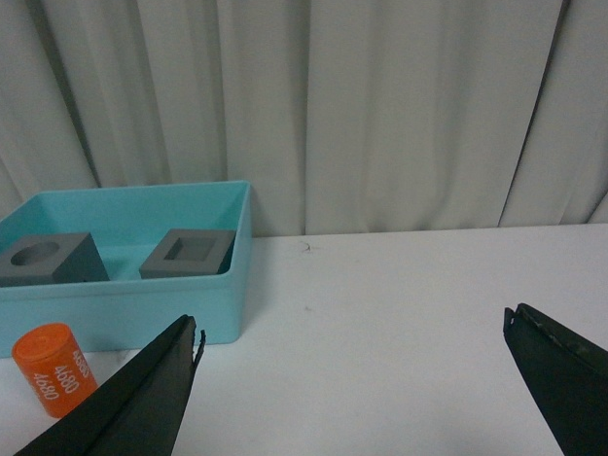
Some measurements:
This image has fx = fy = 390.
**Hey, which is nearer the camera, the surface at <122, 252> or the surface at <170, 247>? Reply in plain English.**
The surface at <170, 247> is closest.

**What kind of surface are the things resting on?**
A plain white tabletop

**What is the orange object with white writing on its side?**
A small pill bottle or similar container

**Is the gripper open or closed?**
Open

**Tell me how far into the scene the surface at <358, 271> sits, measured from the camera. Reply in plain English.**
It's 0.545 m away.

**Does the surface at <593, 205> lie farther from the camera than the cylinder seen at <56, 368>? Answer yes or no.**
Yes.

**How far does the surface at <296, 119> lie from the point of view of this shot? Reply in plain English.**
It's about 0.531 m away.

